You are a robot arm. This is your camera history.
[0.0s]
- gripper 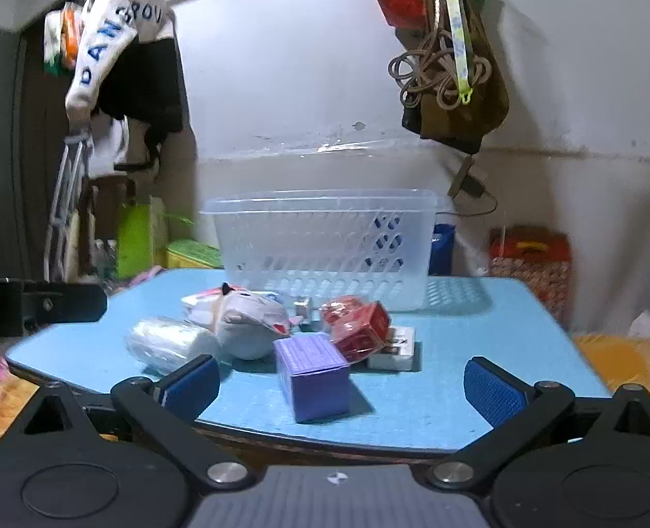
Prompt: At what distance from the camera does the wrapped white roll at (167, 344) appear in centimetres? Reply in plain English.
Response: Roughly 27.7cm from the viewpoint.

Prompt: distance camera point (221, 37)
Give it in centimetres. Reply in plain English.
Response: Depth: 122.5cm.

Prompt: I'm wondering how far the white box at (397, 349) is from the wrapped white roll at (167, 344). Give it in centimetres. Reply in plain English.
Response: That's roughly 18.2cm.

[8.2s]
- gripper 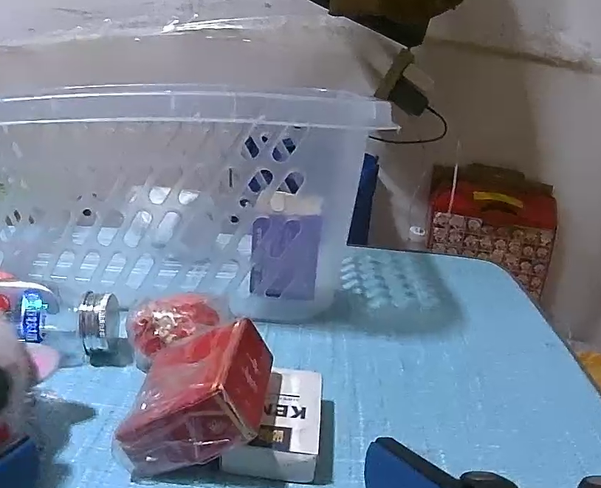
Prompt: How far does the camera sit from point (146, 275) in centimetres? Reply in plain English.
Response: It's about 30.5cm away.

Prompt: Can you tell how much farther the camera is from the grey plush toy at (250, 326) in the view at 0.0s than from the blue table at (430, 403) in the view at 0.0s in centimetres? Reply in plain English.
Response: About 4.4cm further away.

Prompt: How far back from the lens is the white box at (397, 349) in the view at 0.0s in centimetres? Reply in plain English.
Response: Roughly 30.0cm from the viewpoint.

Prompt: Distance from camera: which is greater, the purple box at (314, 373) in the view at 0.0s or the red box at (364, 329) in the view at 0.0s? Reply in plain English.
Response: It's the red box.

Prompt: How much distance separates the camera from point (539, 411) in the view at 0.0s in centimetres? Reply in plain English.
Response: Roughly 7.1cm.

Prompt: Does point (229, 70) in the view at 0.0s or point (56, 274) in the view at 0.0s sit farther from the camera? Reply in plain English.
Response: Point (56, 274) in the view at 0.0s, I'd say.

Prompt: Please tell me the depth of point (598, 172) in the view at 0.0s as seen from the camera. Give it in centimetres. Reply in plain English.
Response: Estimated at 94.7cm.

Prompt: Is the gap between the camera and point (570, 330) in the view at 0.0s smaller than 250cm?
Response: Yes

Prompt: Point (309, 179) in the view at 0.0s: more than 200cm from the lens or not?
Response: No

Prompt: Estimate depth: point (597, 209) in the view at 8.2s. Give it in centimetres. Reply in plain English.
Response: I'd say 103.7cm.

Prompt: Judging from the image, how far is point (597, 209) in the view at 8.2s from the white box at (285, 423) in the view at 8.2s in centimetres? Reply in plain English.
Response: Looks like 106.1cm.

